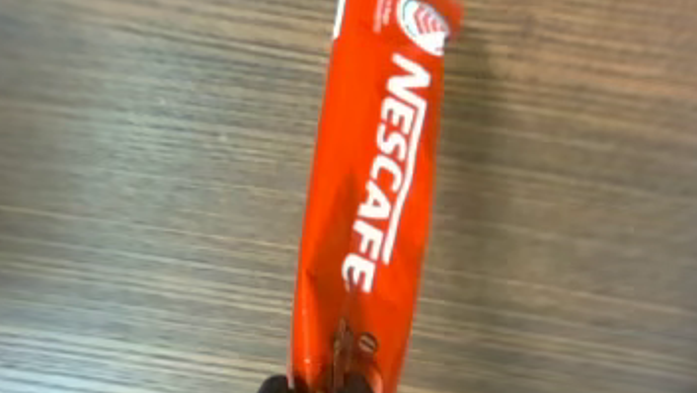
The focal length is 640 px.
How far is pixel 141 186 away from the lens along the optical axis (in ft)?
0.61

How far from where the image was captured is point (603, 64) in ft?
0.59

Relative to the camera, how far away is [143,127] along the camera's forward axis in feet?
0.60

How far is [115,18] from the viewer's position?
183 millimetres

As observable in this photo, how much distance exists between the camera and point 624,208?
182 mm

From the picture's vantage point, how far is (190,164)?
7.25 inches

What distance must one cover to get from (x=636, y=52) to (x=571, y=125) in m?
0.03

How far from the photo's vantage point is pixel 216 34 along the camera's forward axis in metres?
0.18

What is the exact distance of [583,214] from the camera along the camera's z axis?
18.2 centimetres

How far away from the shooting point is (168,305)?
18.6cm

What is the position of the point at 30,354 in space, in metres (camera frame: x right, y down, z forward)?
(-0.095, 0.047, 0.188)

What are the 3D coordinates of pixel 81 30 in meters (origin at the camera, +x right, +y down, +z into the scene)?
(-0.078, -0.049, 0.183)

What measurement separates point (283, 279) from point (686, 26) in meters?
0.13

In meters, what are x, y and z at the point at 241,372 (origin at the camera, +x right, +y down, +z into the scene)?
(-0.031, 0.051, 0.187)

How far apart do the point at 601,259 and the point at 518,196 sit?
2.9 cm

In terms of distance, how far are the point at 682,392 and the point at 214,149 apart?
0.488 feet

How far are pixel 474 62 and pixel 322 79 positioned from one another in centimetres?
4.3

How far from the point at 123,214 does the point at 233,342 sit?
50mm
